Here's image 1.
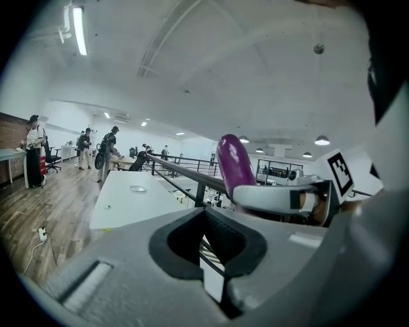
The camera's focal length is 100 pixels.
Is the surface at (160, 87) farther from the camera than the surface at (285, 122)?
Nope
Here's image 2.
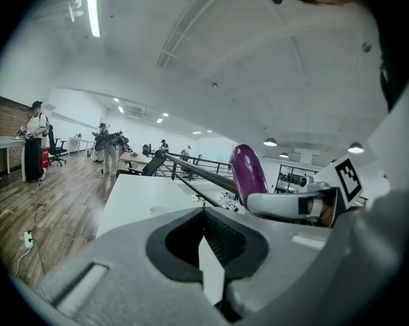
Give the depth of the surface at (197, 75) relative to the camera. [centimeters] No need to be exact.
228 cm
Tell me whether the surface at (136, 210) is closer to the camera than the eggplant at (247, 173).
Nope
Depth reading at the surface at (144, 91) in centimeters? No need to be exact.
201 cm
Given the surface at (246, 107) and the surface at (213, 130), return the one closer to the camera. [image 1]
The surface at (246, 107)
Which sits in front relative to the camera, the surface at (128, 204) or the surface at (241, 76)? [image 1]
The surface at (128, 204)
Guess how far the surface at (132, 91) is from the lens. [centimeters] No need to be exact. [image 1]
207 cm
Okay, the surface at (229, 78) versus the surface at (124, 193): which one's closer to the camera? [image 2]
The surface at (124, 193)
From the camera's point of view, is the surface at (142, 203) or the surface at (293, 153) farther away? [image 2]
The surface at (293, 153)
